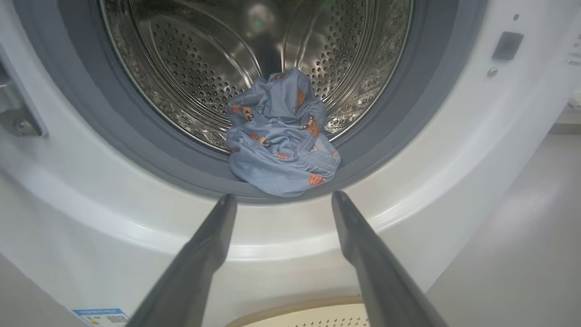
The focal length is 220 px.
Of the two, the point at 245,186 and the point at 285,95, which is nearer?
the point at 245,186

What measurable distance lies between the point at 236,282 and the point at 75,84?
275mm

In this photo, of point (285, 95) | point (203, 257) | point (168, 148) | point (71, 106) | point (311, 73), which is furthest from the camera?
point (311, 73)

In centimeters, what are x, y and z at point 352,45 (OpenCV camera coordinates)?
(14.8, -30.7, 51.4)

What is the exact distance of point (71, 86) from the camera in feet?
0.51

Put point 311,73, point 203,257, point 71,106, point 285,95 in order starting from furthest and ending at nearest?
1. point 311,73
2. point 285,95
3. point 71,106
4. point 203,257

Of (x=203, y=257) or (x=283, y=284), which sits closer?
(x=203, y=257)

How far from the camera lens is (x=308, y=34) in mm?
480

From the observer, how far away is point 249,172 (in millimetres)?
235

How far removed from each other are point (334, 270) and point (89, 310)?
354 millimetres

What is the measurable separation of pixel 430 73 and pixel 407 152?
0.266ft

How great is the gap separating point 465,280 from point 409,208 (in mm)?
399

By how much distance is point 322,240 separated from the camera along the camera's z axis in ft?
0.96

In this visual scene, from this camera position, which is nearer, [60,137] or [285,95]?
[60,137]

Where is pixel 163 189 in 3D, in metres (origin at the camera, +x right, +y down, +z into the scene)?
(-0.128, 0.014, 0.224)

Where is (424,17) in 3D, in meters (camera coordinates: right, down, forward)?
(0.122, -0.143, 0.193)

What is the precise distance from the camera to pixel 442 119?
8.66 inches

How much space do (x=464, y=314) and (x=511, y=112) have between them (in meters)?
0.44

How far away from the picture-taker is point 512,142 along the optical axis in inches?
8.83

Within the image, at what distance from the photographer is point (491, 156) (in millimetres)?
231

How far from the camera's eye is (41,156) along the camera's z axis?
18.3 centimetres

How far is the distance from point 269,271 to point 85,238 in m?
0.21

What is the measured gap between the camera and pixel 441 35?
0.18m
